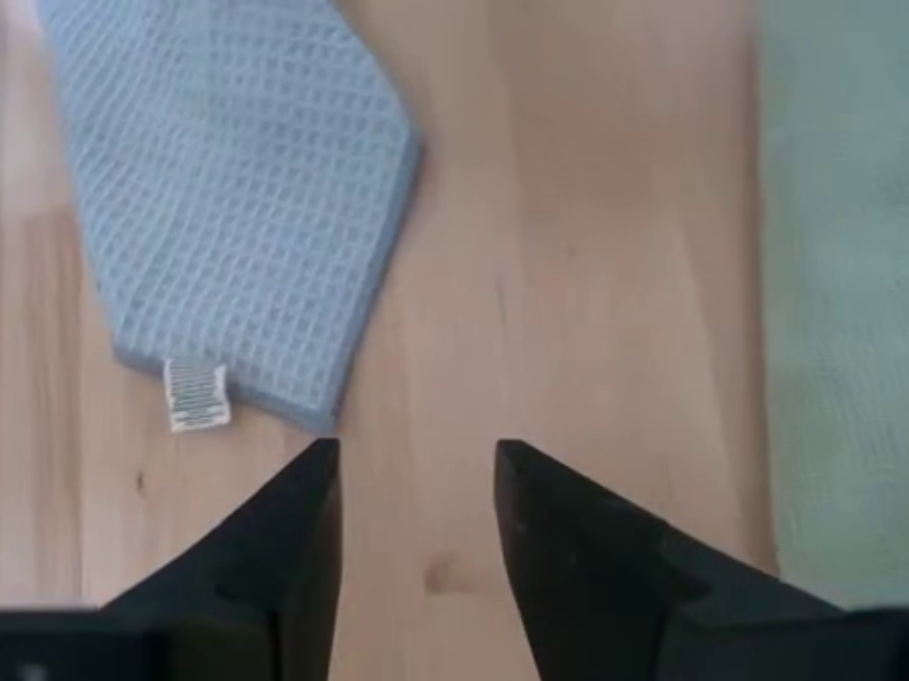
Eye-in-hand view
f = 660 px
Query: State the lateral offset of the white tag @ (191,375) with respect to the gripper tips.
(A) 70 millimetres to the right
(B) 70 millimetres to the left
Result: B
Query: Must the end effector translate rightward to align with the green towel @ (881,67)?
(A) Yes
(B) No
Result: A
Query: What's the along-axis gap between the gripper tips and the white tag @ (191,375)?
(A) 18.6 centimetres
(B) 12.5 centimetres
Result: B
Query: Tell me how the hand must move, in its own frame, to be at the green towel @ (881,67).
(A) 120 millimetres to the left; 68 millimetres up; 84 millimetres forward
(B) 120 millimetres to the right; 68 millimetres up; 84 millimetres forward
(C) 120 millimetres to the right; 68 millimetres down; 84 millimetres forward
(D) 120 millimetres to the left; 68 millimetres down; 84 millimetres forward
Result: B
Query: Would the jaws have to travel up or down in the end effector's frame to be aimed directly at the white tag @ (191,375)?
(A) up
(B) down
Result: B
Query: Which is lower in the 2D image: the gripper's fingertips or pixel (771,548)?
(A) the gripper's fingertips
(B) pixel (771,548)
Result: B
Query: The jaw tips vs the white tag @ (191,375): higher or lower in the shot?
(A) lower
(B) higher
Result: A
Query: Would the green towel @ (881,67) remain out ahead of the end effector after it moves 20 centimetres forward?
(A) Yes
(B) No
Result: B
